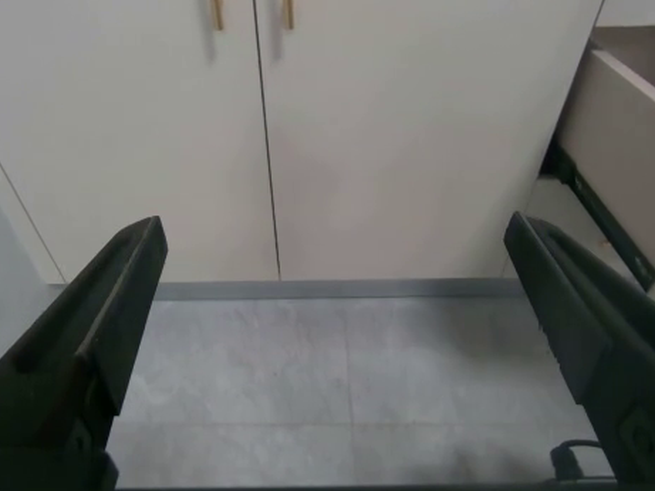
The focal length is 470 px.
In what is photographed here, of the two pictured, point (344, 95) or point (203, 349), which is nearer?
point (344, 95)

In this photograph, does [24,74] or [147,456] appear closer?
[24,74]

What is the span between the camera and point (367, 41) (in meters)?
0.59

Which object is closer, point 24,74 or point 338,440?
point 24,74

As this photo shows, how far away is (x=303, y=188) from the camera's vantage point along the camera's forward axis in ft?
2.45

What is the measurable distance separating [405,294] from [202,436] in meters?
0.50

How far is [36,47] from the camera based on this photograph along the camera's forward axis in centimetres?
56.6

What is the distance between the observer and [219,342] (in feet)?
3.01

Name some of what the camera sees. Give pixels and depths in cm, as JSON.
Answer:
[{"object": "grey floor tiles", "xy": [321, 388], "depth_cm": 85.6}]

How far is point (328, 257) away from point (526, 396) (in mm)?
442

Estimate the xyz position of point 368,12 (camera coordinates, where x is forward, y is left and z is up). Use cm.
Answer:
(57.0, -5.0, 28.8)

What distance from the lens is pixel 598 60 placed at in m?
0.62

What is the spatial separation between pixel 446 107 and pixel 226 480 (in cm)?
66.5

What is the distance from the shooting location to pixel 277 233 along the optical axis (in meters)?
0.81

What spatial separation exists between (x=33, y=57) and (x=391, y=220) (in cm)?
57.8

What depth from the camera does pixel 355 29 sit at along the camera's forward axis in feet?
1.91

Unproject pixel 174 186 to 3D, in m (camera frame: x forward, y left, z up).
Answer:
(0.728, 0.247, 0.095)

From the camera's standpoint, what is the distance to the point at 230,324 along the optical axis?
3.124 feet
